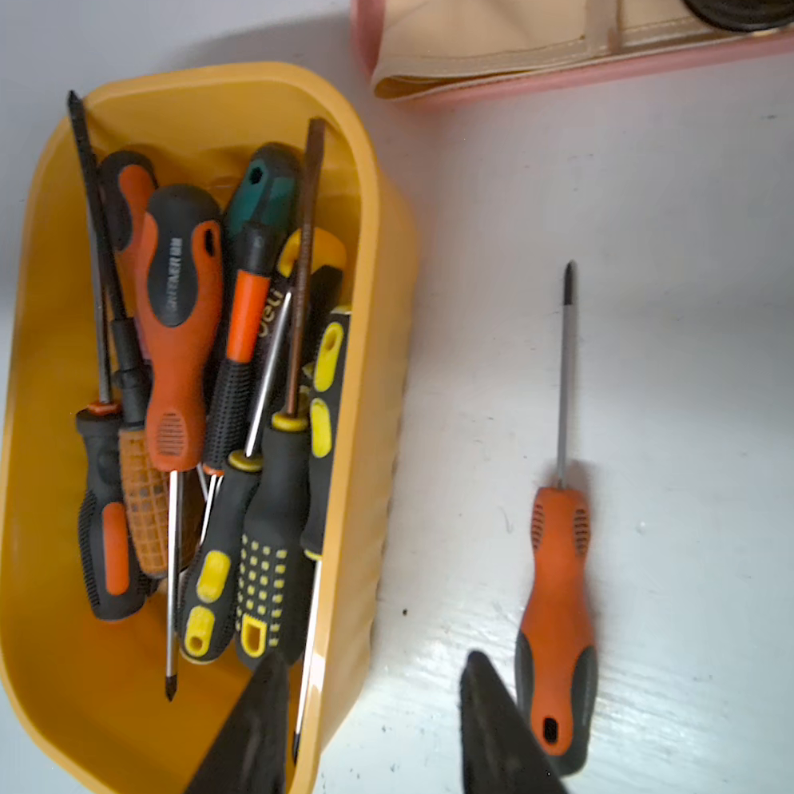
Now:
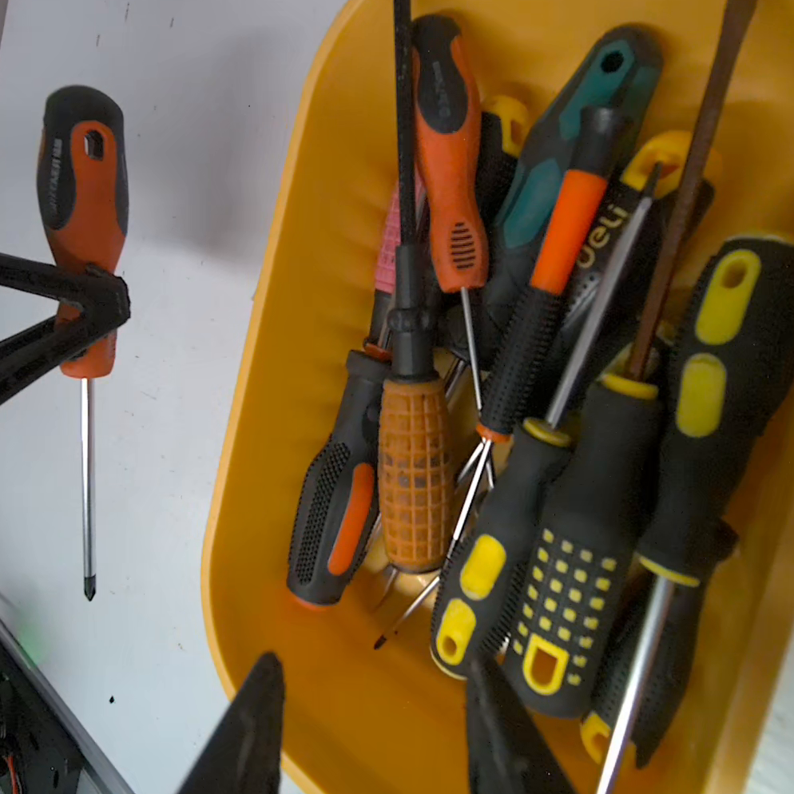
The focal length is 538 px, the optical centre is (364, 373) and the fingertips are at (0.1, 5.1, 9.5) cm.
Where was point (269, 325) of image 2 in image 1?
[24, 394]
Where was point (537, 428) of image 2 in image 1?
[238, 460]
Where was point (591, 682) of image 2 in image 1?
[290, 641]
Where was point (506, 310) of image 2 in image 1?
[211, 372]
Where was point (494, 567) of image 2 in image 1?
[221, 574]
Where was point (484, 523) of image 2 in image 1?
[211, 542]
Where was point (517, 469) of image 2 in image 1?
[230, 494]
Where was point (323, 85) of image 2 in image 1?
[41, 207]
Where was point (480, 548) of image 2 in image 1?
[209, 562]
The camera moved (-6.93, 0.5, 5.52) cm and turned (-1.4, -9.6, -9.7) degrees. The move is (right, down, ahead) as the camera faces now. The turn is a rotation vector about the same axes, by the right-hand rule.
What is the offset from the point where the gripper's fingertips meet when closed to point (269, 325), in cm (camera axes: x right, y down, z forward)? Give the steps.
Match in image 1: (24, 394)
Lens distortion: small
Corrected for the turn = (24, 394) rotated by (1.4, 9.6, 9.7) degrees = (141, 334)
Parallax in x = 141 − 269 = -128 px
Pixels from centre = 141 − 364 = -223 px
Depth = (focal length × move right − pixels from centre × move ahead) ÷ parallax = (538 × (-6.93) − (-223) × 5.52) ÷ (-128) = (-3728.34 − (-1230.96)) ÷ (-128) = -2497.38 ÷ (-128) = 19.5 cm
Right of the camera ≈ -3.5 cm
Down from the camera ≈ -1.6 cm
From the fingertips = (right, down, depth) − fingertips = (-3.5, -1.6, 19.5) − (0.1, 5.1, 9.5) = (-3.6, -6.7, 10.0) cm
If I closed now, would that point be between the fingertips? no
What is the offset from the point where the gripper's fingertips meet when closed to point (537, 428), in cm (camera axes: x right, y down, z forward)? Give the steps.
Match in image 1: (238, 460)
Lens distortion: small
Corrected for the turn = (238, 460) rotated by (1.4, 9.6, 9.7) degrees = (319, 430)
Parallax in x = 319 − 537 = -218 px
Pixels from centre = 319 − 364 = -45 px
Depth = (focal length × move right − pixels from centre × move ahead) ÷ parallax = (538 × (-6.93) − (-45) × 5.52) ÷ (-218) = (-3728.34 − (-248.4)) ÷ (-218) = -3479.94 ÷ (-218) = 16.0 cm
Right of the camera = (x − centre x) × depth ÷ focal length = (537 − 364) × 16.0 ÷ 538 = 5.1 cm
Down from the camera = (y − centre y) × depth ÷ focal length = (428 − 373) × 16.0 ÷ 538 = 1.6 cm
From the fingertips = (right, down, depth) − fingertips = (5.1, 1.6, 16.0) − (0.1, 5.1, 9.5) = (5.0, -3.5, 6.5) cm
If I closed now, would that point be between the fingertips? no
